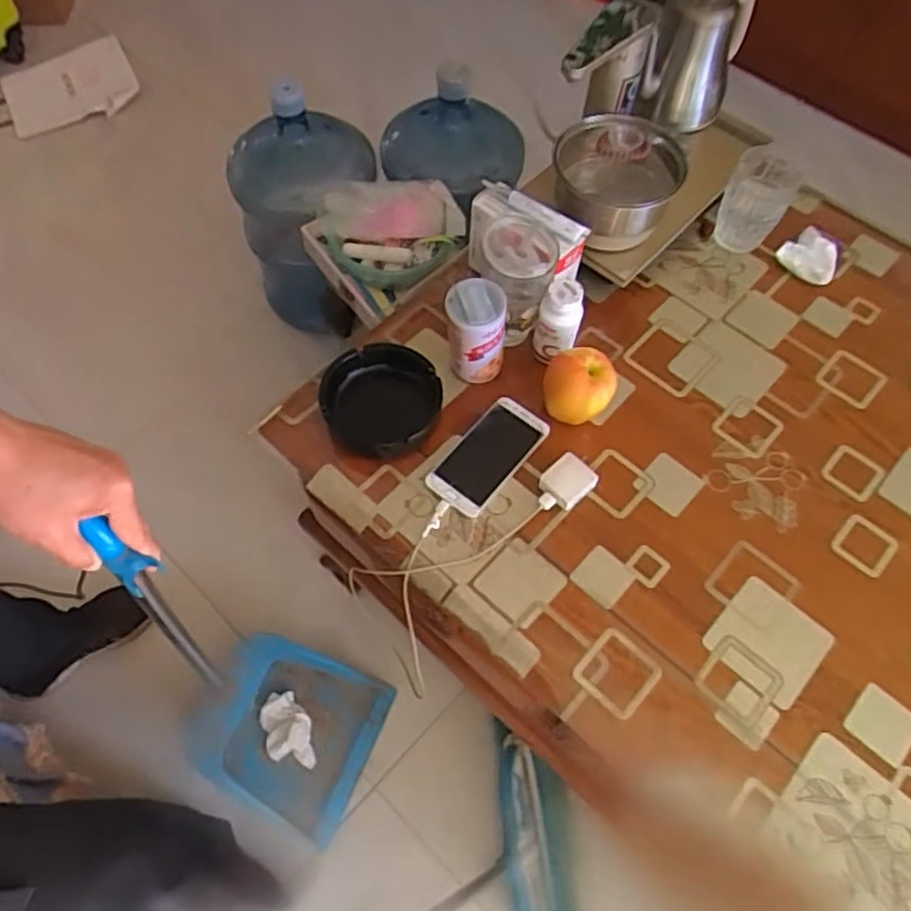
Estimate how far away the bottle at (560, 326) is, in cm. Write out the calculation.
Edges: (570, 279), (546, 363)
Real size ≈ 10.1 cm
Size in pixels = √((570 - 546)² + (363 - 279)²) = 87 px
Focal length ≈ 700 px
Depth = focal length · real size / size in pixels = 700 · 10.1 / 87 = 81.3 cm
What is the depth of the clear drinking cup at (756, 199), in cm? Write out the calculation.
Edges: (782, 151), (731, 252)
Real size ≈ 14.5 cm
Size in pixels = √((782 - 731)² + (252 - 151)²) = 113 px
Depth = focal length · real size / size in pixels = 700 · 14.5 / 113 = 89.8 cm
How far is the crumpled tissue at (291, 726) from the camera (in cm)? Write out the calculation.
Edges: (292, 692), (301, 766)
Real size ≈ 11.5 cm
Size in pixels = √((301 - 292)² + (766 - 692)²) = 75 px
Depth = focal length · real size / size in pixels = 700 · 11.5 / 75 = 107.3 cm
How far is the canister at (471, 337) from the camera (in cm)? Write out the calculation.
Edges: (475, 277), (475, 384)
Real size ≈ 12.3 cm
Size in pixels = 384 - 277 = 107 px
Depth = focal length · real size / size in pixels = 700 · 12.3 / 107 = 80.5 cm
